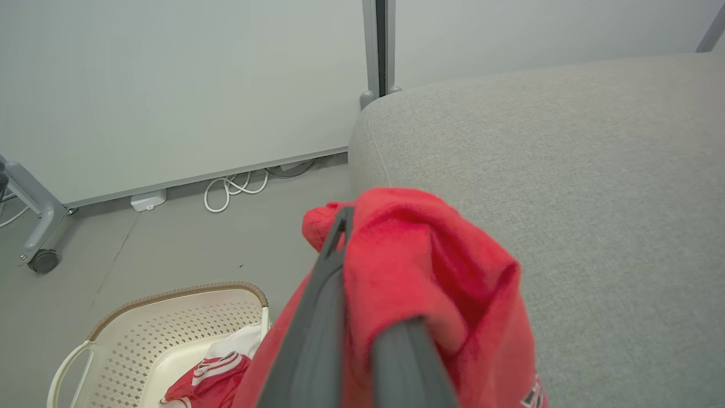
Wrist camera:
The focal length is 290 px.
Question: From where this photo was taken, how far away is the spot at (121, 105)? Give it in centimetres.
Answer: About 64.4 cm

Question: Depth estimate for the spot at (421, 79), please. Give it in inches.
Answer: About 30.0 in

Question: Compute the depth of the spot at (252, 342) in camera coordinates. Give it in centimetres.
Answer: About 50.2 cm

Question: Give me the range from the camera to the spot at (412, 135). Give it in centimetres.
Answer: About 37.5 cm

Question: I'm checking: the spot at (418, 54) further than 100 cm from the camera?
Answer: No

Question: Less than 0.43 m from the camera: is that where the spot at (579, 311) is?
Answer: Yes

